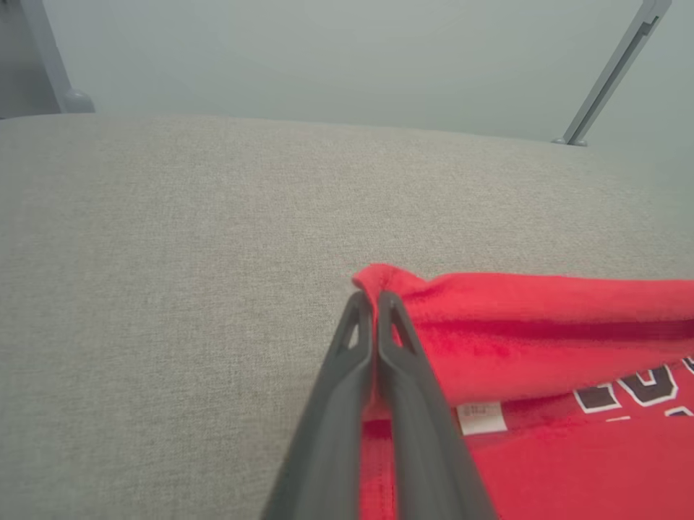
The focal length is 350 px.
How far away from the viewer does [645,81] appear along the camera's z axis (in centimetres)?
69.4

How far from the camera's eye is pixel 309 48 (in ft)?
1.886

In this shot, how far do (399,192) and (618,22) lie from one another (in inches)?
26.62

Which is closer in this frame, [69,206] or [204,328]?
[204,328]

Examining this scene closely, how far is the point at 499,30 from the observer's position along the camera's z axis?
590mm

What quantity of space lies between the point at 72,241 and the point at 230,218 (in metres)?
0.088

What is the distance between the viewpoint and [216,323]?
0.620 feet

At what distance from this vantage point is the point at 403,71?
61.9 cm

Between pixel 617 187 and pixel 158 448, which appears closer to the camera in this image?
pixel 158 448

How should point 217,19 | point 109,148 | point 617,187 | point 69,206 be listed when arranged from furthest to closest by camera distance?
point 217,19 > point 617,187 > point 109,148 > point 69,206

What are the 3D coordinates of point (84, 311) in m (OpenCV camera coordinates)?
(-0.132, 0.026, 0.185)

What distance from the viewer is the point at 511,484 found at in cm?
14.7

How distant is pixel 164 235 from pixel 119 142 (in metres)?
0.119

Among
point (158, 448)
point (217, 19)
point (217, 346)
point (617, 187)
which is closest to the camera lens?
point (158, 448)

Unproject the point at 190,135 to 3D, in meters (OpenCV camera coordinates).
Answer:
(-0.131, -0.104, 0.312)

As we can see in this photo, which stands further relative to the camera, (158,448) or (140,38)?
(140,38)

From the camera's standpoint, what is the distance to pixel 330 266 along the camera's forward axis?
0.225 metres

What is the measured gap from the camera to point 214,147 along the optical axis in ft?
0.995

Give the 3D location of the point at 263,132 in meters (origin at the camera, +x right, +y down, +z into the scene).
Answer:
(-0.075, -0.116, 0.335)

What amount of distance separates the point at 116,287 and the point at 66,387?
0.056 meters

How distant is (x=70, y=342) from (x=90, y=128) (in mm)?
205

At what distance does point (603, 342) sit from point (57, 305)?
30.7cm

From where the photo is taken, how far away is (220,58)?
0.569 m
